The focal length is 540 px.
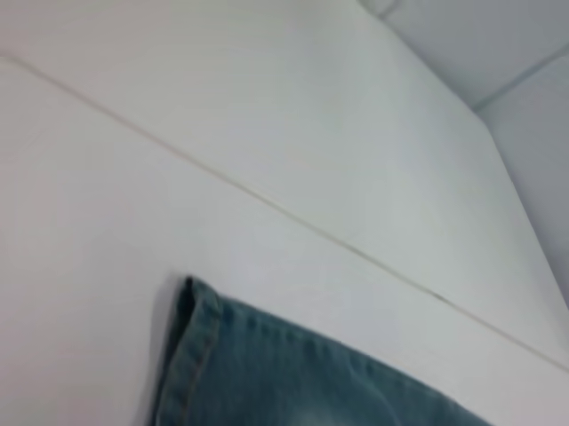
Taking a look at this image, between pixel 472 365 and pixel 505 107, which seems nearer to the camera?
pixel 472 365

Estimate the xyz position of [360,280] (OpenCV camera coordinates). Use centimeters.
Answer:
(6.8, 5.4, 45.4)

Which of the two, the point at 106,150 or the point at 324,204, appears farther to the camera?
the point at 324,204

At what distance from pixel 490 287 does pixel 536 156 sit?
0.486 metres

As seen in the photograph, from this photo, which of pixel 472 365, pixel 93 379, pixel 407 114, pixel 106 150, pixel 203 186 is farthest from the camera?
pixel 407 114

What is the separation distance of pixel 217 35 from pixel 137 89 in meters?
0.147

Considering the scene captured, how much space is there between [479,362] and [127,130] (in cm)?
41.0

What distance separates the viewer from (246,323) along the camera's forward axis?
323 millimetres

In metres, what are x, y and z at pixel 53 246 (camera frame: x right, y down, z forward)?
(-0.107, 0.015, 0.261)

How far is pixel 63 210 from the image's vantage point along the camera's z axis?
275 millimetres

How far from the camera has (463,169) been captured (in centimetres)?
85.8

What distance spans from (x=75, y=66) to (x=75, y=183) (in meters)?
0.089

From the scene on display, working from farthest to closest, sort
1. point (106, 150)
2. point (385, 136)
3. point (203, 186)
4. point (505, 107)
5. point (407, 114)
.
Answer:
point (505, 107) > point (407, 114) > point (385, 136) > point (203, 186) > point (106, 150)

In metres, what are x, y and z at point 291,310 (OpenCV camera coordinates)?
(0.008, 0.064, 0.367)

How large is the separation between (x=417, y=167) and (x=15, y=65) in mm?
516

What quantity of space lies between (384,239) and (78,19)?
0.325m

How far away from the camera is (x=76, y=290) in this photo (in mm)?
258

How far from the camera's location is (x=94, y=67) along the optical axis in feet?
1.139

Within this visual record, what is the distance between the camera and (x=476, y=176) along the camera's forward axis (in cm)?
89.5

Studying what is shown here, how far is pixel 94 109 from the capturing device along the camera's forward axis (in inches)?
12.89

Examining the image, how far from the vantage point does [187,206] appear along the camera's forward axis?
34.4 cm

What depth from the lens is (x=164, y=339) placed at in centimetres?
28.0

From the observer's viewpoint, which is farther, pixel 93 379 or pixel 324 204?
pixel 324 204
